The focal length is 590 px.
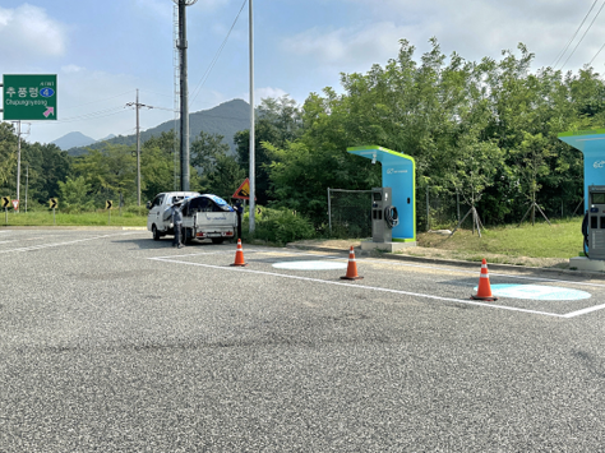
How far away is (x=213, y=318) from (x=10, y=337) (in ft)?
7.54

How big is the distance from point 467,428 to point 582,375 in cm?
171

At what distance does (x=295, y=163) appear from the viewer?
23254 mm

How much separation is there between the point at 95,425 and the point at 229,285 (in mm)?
6597

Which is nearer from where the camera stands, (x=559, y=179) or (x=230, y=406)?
(x=230, y=406)

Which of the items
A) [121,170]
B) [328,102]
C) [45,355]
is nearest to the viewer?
[45,355]

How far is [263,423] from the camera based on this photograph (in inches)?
160

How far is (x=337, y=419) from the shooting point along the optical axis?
4.11 m

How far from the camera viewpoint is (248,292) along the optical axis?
9744 millimetres

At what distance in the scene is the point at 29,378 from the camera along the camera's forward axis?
516 cm

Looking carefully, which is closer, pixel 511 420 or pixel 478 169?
pixel 511 420

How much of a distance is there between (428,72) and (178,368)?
19098 millimetres

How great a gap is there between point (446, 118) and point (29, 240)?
16.6 metres

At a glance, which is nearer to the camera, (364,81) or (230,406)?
(230,406)

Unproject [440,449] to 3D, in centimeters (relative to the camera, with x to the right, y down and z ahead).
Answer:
(84, 135, 360)

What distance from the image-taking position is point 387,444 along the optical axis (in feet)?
12.1

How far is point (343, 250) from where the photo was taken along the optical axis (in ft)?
57.3

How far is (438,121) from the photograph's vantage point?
21657 millimetres

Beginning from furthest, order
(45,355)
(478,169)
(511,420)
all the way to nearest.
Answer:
(478,169), (45,355), (511,420)

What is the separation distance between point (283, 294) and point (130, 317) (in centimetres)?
267

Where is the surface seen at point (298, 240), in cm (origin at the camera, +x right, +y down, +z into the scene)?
(-14, 47, 2015)

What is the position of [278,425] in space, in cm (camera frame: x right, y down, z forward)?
(-16, 133, 401)

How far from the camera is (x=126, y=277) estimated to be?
11.7 meters
